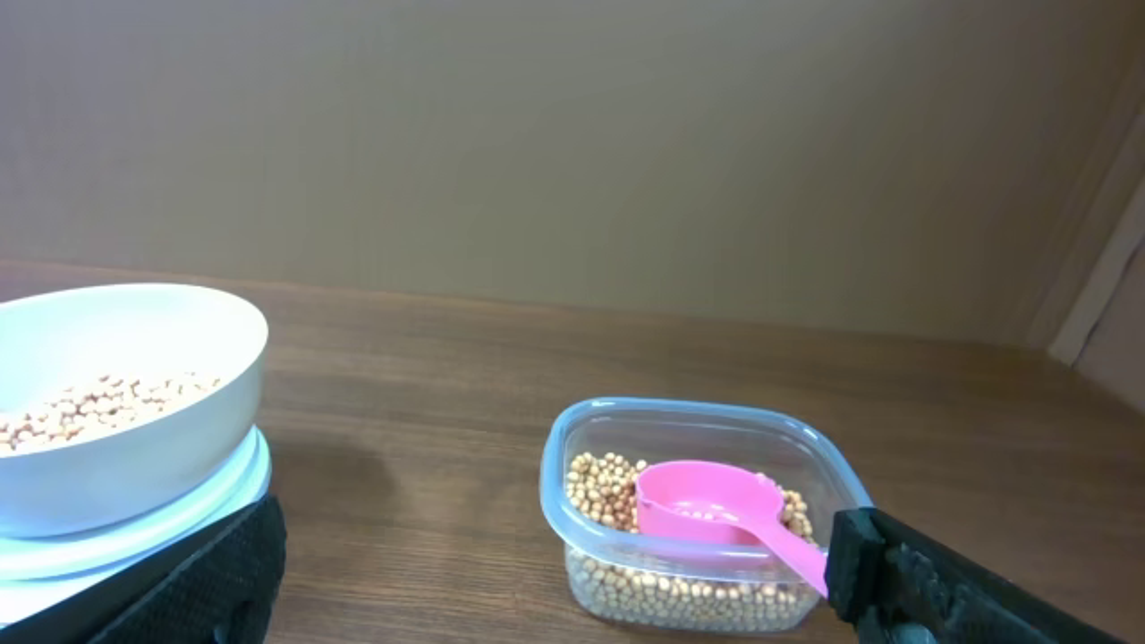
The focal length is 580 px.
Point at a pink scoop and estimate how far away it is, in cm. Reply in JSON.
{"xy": [705, 501], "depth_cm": 31.9}
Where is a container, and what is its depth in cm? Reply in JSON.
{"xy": [646, 580], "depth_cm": 26.3}
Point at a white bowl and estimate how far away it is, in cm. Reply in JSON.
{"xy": [145, 330], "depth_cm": 35.9}
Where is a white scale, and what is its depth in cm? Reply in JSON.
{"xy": [54, 566], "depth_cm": 25.1}
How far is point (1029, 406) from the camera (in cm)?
53.1
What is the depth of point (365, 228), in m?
0.605
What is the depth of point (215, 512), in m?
0.297
